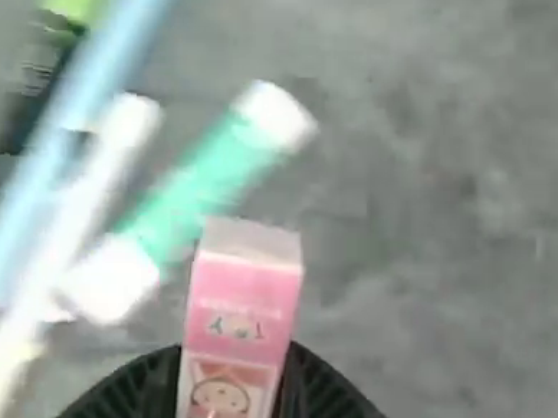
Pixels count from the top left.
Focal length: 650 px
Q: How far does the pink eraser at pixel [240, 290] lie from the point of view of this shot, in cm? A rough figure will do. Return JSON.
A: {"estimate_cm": 11}
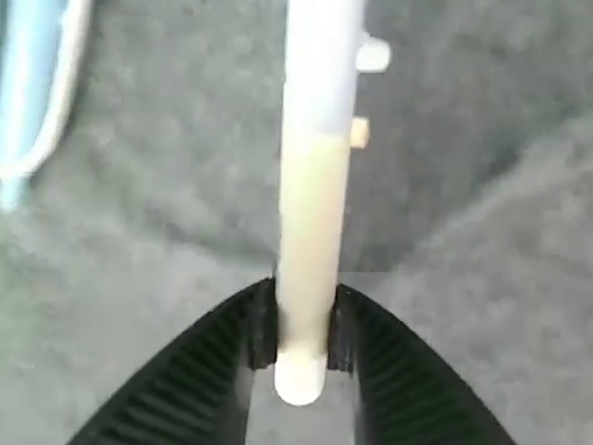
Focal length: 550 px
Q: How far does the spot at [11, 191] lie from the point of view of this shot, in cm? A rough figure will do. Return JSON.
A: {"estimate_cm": 15}
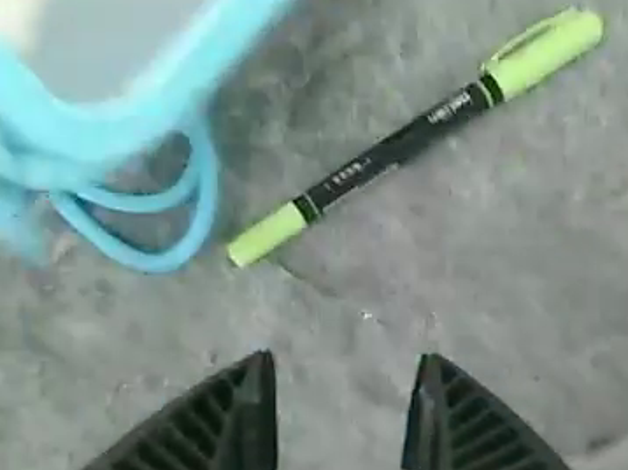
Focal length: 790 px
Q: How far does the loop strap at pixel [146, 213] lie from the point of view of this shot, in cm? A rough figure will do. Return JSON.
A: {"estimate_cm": 25}
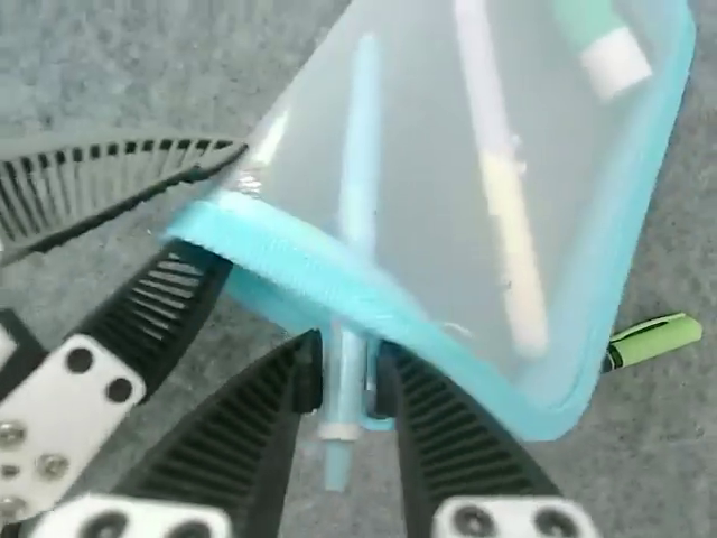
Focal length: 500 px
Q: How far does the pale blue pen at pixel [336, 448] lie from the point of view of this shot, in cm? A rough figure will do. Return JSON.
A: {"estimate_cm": 13}
